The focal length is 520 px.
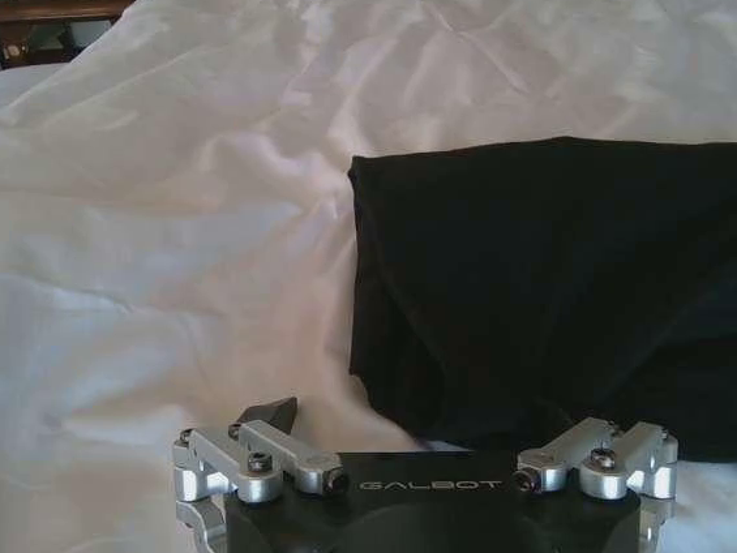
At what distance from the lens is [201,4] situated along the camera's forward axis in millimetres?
968

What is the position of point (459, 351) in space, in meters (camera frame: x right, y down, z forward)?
(0.039, 0.032, 0.216)

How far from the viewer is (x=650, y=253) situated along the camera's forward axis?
0.837 feet

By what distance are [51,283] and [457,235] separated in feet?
0.649

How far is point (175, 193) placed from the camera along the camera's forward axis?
12.71 inches

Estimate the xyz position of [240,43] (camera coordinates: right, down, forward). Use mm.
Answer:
(-157, -286, 644)

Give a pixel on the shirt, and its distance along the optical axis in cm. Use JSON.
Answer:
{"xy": [581, 284], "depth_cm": 24.4}

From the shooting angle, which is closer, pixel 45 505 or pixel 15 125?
pixel 45 505

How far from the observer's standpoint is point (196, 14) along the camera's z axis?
0.783 metres

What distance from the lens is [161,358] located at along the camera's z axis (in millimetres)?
232

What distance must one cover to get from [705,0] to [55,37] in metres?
3.018

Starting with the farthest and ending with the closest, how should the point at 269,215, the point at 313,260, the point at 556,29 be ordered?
1. the point at 556,29
2. the point at 269,215
3. the point at 313,260

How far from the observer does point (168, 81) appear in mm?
503

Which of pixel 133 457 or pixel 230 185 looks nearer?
pixel 133 457

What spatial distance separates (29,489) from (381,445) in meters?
0.123

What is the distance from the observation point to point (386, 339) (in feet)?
0.754

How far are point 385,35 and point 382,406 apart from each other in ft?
1.885

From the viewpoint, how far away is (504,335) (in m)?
0.226
